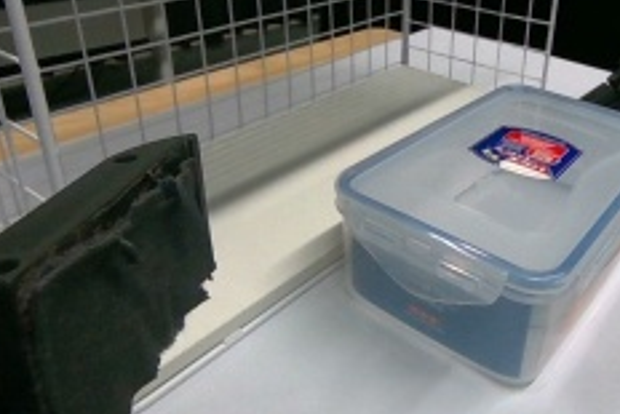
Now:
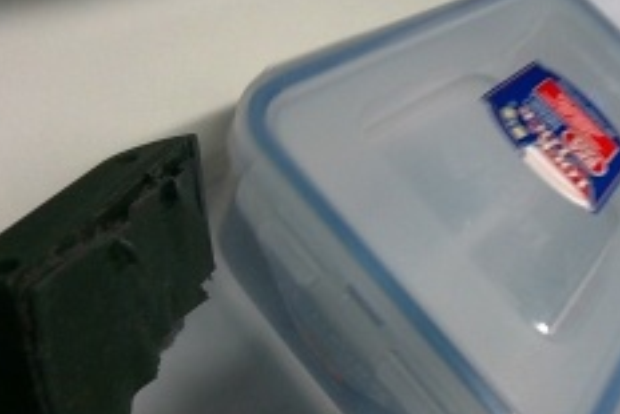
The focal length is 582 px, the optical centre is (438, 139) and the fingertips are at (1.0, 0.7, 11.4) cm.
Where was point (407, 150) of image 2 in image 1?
[430, 180]
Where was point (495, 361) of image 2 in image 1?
[500, 250]
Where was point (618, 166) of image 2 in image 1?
[569, 157]
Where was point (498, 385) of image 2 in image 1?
[505, 259]
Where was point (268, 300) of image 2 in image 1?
[384, 295]
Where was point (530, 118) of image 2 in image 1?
[501, 150]
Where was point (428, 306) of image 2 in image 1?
[455, 234]
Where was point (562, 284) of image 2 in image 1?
[539, 213]
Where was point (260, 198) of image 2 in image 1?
[355, 217]
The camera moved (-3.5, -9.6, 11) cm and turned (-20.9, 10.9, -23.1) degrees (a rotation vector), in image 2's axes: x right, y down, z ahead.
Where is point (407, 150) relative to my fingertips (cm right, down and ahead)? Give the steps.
In image 1: (430, 180)
Lens distortion: small
Corrected for the turn = (430, 180) rotated by (20.9, -10.9, 23.1) degrees = (345, -64)
Parallax in y = -64 − 150 = -214 px
Pixels from centre = -64 − 139 = -203 px
Depth = (focal length × move down − pixels from centre × move ahead) / parallax = (582 × (-9.6) − (-203) × 11) / (-214) = (-5587.2 − (-2233)) / (-214) = -3354.2 / (-214) = 15.7 cm
Right of the camera = (x − centre x) × depth / focal length = (407 − 438) × 15.7 / 582 = -0.8 cm
Down from the camera = (y − centre y) × depth / focal length = (150 − 139) × 15.7 / 582 = 0.3 cm
From the fingertips = (right, down, depth) − fingertips = (-0.8, 0.3, 15.7) − (1.0, 0.7, 11.4) = (-1.8, -0.4, 4.3) cm
Between the fingers? no
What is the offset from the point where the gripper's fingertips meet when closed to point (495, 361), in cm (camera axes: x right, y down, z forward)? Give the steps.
In image 1: (500, 250)
Lens distortion: small
Corrected for the turn = (500, 250) rotated by (20.9, -10.9, 23.1) degrees = (385, 33)
Parallax in y = 33 − 361 = -328 px
Pixels from centre = 33 − 139 = -106 px
Depth = (focal length × move down − pixels from centre × move ahead) / parallax = (582 × (-9.6) − (-106) × 11) / (-328) = (-5587.2 − (-1166)) / (-328) = -4421.2 / (-328) = 13.5 cm
Right of the camera = (x − centre x) × depth / focal length = (495 − 438) × 13.5 / 582 = 1.3 cm
Down from the camera = (y − centre y) × depth / focal length = (361 − 139) × 13.5 / 582 = 5.1 cm
From the fingertips = (right, down, depth) − fingertips = (1.3, 5.1, 13.5) − (1.0, 0.7, 11.4) = (0.3, 4.4, 2.1) cm
Between the fingers? no
